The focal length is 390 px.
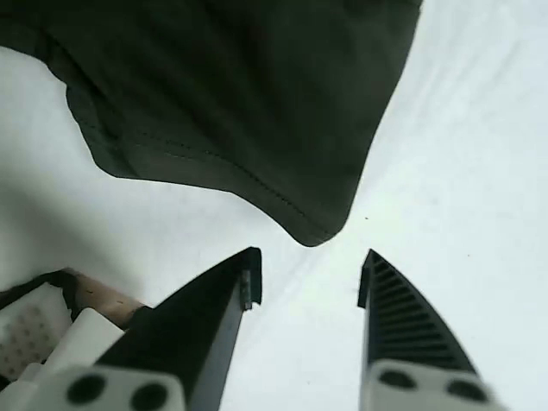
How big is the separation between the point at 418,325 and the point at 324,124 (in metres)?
0.097

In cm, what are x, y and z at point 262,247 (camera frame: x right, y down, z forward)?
(-0.6, 2.1, 19.7)

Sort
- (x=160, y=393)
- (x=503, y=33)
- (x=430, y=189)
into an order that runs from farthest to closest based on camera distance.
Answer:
(x=430, y=189), (x=503, y=33), (x=160, y=393)

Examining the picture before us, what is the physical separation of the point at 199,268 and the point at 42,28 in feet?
0.412

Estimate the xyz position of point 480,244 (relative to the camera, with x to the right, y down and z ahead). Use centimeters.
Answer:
(10.1, 1.9, 19.0)

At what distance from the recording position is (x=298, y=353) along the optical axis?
0.744 ft

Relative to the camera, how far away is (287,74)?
0.157m

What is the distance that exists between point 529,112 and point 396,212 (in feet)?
0.224

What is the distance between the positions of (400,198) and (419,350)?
4.21 inches

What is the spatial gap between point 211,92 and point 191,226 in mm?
67

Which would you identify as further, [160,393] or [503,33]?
[503,33]

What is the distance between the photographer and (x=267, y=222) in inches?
7.52

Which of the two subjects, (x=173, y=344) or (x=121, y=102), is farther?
(x=121, y=102)

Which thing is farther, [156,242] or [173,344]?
[156,242]

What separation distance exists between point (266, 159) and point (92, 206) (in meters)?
0.090

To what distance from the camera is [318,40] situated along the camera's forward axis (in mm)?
151

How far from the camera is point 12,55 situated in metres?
0.163

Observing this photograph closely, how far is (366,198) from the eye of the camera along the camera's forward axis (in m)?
0.182

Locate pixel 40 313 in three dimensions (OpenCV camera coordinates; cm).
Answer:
(-12.2, 5.6, 20.7)

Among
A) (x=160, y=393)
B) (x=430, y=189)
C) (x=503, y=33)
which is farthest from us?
(x=430, y=189)

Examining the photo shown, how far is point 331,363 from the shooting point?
0.229m

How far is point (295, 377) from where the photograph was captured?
235 millimetres

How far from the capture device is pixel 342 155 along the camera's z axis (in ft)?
0.560
